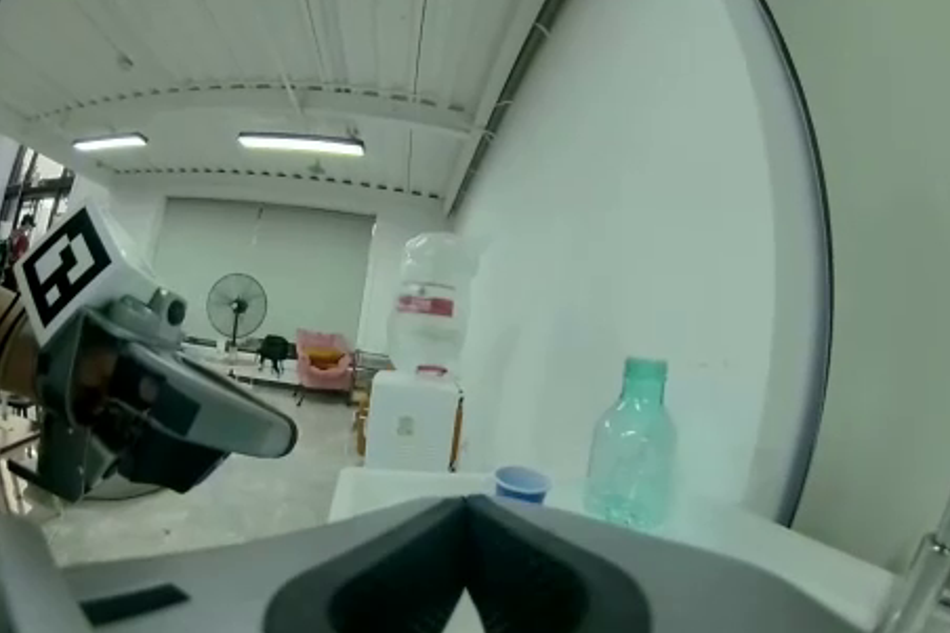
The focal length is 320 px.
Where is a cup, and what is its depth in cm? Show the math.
Location: (518, 484)
Edge pixels: (495, 479), (547, 489)
Size in pixels = √((547 − 495)² + (489 − 479)²) = 53 px
Real size ≈ 6.5 cm
Depth = focal length × real size ÷ size in pixels = 320 × 6.5 ÷ 53 = 39.2 cm
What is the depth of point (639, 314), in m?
0.610
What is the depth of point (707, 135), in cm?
43.5
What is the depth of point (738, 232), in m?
0.384
